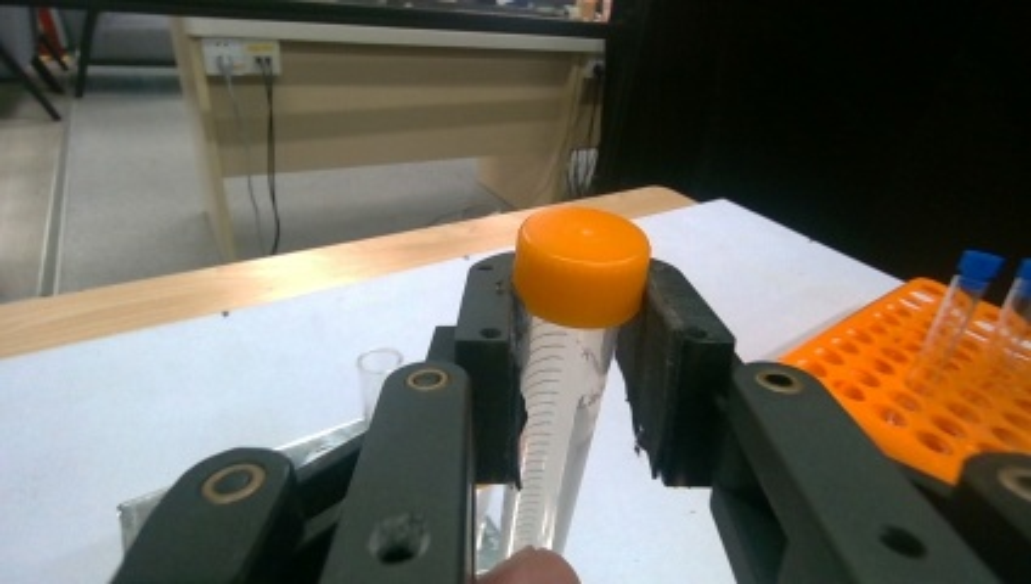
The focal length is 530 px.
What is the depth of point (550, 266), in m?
0.09
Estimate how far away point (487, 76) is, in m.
1.69
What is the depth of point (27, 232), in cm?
172.0
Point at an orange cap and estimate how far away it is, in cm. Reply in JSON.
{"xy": [579, 264], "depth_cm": 8.6}
